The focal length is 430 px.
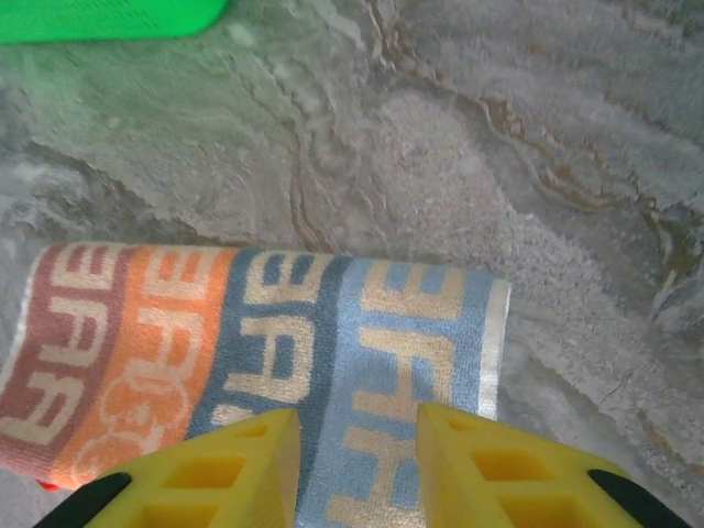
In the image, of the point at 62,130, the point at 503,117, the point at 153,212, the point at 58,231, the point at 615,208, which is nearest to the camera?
the point at 615,208

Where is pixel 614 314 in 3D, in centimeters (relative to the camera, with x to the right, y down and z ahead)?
(10.4, 2.0, 17.0)

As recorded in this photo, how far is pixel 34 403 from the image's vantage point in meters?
0.221

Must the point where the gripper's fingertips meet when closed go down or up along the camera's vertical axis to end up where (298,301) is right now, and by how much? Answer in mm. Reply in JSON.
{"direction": "up", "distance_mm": 19}

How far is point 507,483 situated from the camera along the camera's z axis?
61 mm

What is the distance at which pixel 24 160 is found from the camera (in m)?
0.335

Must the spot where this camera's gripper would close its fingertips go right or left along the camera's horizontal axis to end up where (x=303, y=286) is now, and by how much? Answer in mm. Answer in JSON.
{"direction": "left", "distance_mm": 23}

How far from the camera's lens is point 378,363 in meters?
0.173

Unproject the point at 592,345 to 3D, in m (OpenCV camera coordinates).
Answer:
(0.095, 0.032, 0.169)

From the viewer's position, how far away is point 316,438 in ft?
0.557

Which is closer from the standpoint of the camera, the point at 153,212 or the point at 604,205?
the point at 604,205

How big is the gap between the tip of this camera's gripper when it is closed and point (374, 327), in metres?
0.081

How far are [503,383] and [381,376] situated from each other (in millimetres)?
51

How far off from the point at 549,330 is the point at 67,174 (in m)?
0.334

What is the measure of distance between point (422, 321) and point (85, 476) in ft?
0.532

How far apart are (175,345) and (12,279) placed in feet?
0.562

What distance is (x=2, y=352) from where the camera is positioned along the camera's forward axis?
0.272 meters

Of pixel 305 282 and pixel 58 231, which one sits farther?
pixel 58 231

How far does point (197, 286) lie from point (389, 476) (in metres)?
0.126

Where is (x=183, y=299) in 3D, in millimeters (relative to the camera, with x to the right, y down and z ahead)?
(-85, 17, 213)

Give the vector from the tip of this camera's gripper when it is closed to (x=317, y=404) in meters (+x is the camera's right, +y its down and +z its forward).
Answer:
(-0.016, 0.022, 0.082)

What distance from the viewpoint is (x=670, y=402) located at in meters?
0.155

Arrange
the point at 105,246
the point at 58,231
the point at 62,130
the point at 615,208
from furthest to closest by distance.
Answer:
the point at 62,130 → the point at 58,231 → the point at 105,246 → the point at 615,208

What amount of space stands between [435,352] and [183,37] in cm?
30.6

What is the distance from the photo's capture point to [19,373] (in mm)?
233

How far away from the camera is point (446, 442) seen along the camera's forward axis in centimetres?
7.3

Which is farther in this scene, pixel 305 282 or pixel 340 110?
pixel 340 110
